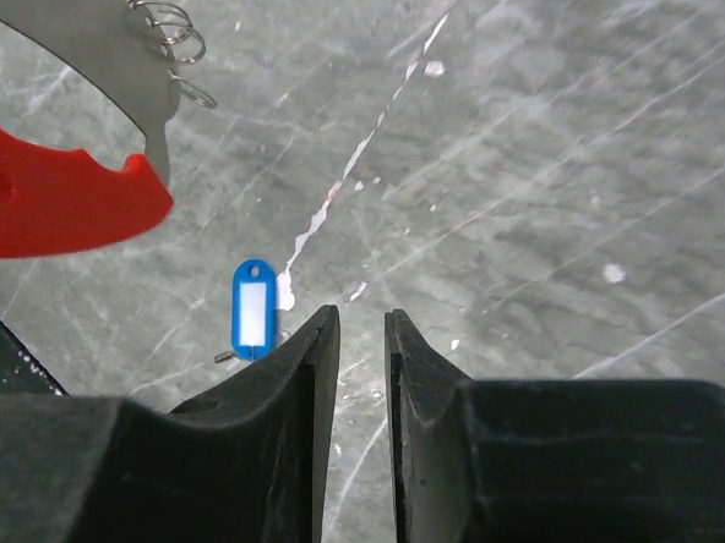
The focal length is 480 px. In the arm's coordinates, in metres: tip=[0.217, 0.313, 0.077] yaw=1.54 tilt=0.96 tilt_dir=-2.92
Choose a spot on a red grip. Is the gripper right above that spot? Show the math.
Red grip: at (48, 201)
Going straight down, the gripper lands at: (422, 301)
Error right in the image ≈ -0.039 m
Error up in the image ≈ 0.026 m
Image right, in the arm's axes = (cos(yaw), sin(yaw)) = (cos(1.54), sin(1.54)) = (0.031, 1.000)
Image up, in the arm's axes = (-sin(yaw), cos(yaw)) = (-1.000, 0.031)
Move = error right * image right + error up * image up = -0.039 * (0.031, 1.000) + 0.026 * (-1.000, 0.031) = (-0.027, -0.038) m
New position = tip + move = (0.217, 0.313) + (-0.027, -0.038) = (0.190, 0.275) m
Distance to move = sqrt((-0.027)^2 + (-0.038)^2) = 0.047 m
Lined up (within 0.02 m)? 0.047 >= 0.02, so no
